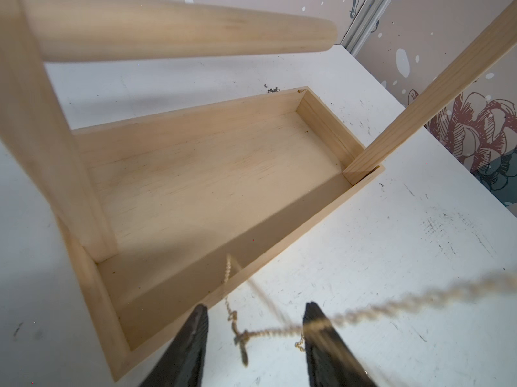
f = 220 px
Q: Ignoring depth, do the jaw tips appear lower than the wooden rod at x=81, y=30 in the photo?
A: yes
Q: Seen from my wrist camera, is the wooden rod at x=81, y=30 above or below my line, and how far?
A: 0.096 metres up
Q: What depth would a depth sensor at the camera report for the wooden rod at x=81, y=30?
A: 0.052 metres
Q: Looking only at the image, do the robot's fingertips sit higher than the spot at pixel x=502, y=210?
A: no
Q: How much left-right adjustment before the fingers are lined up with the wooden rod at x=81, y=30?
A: 0.042 metres left
